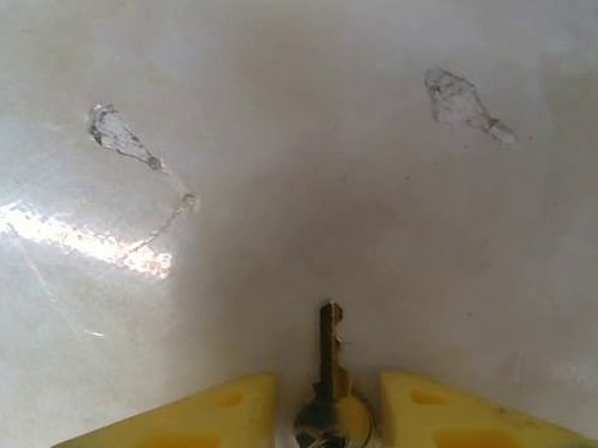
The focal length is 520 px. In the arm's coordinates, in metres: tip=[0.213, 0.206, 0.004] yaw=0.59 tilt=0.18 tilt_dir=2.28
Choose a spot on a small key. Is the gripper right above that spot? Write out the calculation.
Small key: pixel (338, 418)
Spot straight below the gripper: (328, 396)
Error right in the picture ≈ 0.002 m
Error up in the picture ≈ 0.000 m
Picture right, in the arm's axes = (cos(yaw), sin(yaw)) = (cos(0.59), sin(0.59)) = (0.831, 0.556)
Picture up, in the arm's axes = (-sin(yaw), cos(yaw)) = (-0.556, 0.831)
Move = error right × picture right + error up × picture up = 0.002 × (0.831, 0.556) + 0.000 × (-0.556, 0.831) = (0.002, 0.001) m
Target = tip + move = (0.213, 0.206) + (0.002, 0.001) = (0.215, 0.207) m
Length of the move = √(0.002² + 0.001²) = 0.002 m
Lined up (within 0.02 m)? 0.002 < 0.02, so yes
